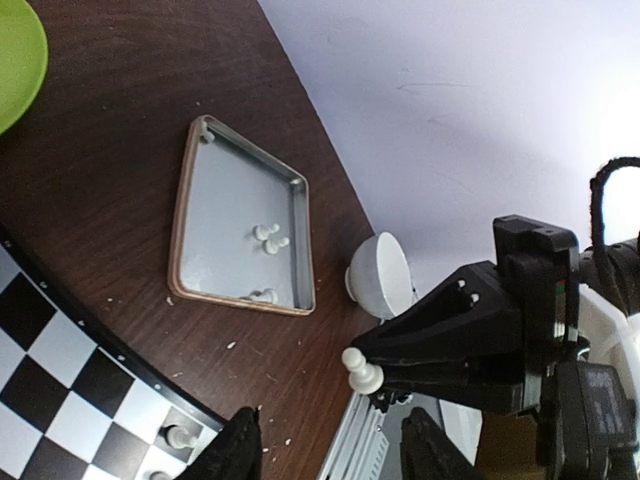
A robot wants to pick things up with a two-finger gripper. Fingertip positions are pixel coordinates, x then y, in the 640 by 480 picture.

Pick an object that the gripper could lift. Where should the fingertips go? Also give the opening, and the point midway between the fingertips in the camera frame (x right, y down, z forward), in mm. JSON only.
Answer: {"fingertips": [[266, 279], [266, 324]], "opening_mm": 43, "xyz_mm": [-60, 49, 315]}

